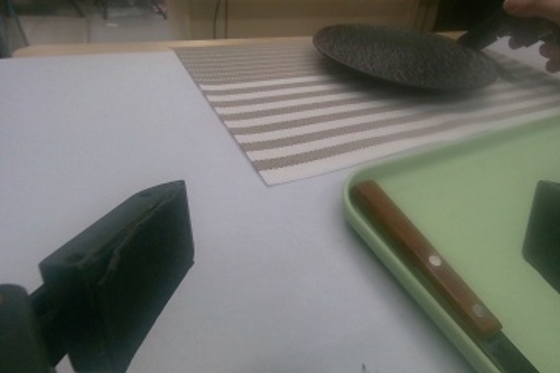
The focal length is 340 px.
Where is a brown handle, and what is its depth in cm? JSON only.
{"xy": [467, 308], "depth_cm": 13.9}
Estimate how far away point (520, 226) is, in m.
0.20
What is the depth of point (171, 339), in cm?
12.7
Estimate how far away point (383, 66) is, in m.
0.38
